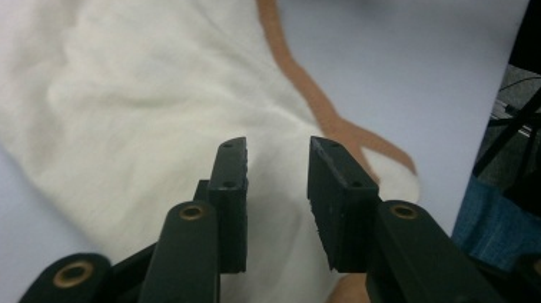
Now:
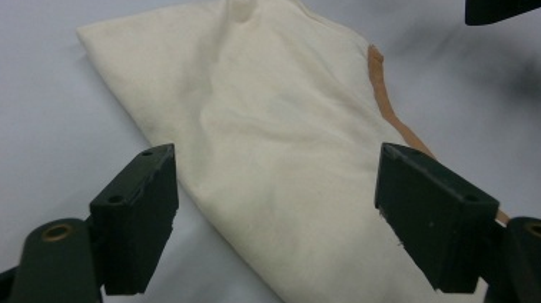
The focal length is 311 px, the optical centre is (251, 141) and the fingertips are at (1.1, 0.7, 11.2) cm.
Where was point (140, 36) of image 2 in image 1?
out of view
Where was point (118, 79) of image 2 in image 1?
out of view
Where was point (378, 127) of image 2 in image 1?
[261, 75]
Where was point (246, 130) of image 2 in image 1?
[106, 101]
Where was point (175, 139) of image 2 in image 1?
[8, 125]
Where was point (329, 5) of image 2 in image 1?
out of view
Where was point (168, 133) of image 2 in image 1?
[0, 119]
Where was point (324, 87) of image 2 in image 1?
[200, 37]
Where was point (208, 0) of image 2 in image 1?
out of view
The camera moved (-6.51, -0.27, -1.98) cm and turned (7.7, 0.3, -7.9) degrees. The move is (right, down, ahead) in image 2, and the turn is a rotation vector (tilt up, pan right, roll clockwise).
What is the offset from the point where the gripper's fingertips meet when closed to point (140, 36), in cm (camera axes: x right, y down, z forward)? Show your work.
Match in image 1: out of view, so can't triangulate
Depth ≈ 17.3 cm
Right of the camera = (x - centre x) * depth / focal length = (140 - 251) * 17.3 / 311 = -6.2 cm
Down from the camera = (y - centre y) * depth / focal length = (36 - 141) * 17.3 / 311 = -5.8 cm
Offset = (right, down, depth) - fingertips = (-6.2, -5.8, 17.3) - (1.1, 0.7, 11.2) = (-7.3, -6.5, 6.1) cm
Between the fingers? no
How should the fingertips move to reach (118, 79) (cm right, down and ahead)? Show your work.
Match in image 1: out of view, so can't triangulate
Depth ≈ 15.8 cm
Right of the camera = (x - centre x) * depth / focal length = (118 - 251) * 15.8 / 311 = -6.8 cm
Down from the camera = (y - centre y) * depth / focal length = (79 - 141) * 15.8 / 311 = -3.1 cm
Offset = (right, down, depth) - fingertips = (-6.8, -3.1, 15.8) - (1.1, 0.7, 11.2) = (-7.9, -3.8, 4.6) cm
Between the fingers? no
